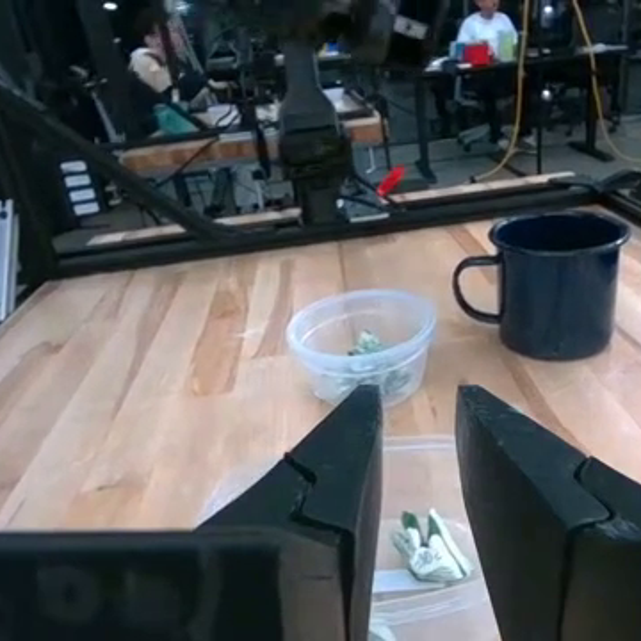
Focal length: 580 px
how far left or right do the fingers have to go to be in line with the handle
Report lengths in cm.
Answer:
The lateral shift required before the jaws line up with the handle is 7.0 centimeters to the right.
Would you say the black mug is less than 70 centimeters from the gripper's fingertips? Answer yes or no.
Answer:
yes
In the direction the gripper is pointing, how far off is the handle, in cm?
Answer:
The along-axis distance from the fingertips to the handle works out to 34.9 centimeters.
